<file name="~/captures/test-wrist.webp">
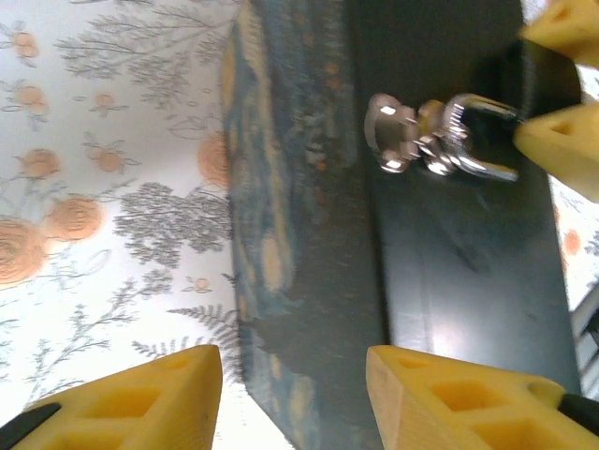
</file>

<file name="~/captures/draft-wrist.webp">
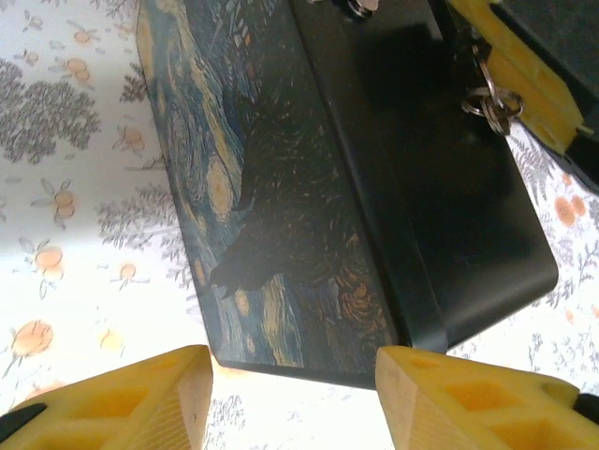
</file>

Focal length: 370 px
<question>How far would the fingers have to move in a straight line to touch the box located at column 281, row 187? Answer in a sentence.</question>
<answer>Measured at the fingertips, my distance to the box located at column 281, row 187 is 6 cm.</answer>
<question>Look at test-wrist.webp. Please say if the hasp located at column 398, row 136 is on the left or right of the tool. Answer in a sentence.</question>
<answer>The side of the gripper that the hasp located at column 398, row 136 is on is the right.</answer>
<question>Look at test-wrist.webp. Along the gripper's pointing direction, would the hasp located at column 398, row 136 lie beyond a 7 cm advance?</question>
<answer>no</answer>
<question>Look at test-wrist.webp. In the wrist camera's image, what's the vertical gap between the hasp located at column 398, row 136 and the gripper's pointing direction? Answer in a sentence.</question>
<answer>In the wrist camera image, the vertical offset of the hasp located at column 398, row 136 from the gripper's pointing line is 5 cm up.</answer>
